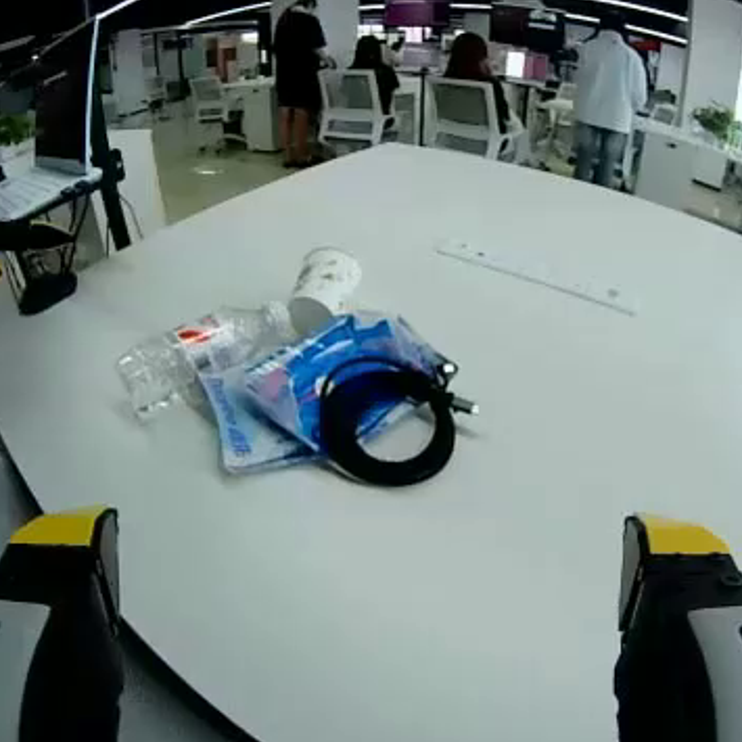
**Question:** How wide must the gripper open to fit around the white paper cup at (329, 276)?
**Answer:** Probably around 2.1 inches.

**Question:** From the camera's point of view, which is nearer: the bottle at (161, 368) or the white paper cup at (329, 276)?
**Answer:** Should be the bottle.

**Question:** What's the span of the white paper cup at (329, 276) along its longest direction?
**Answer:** Maybe 3.8 inches.

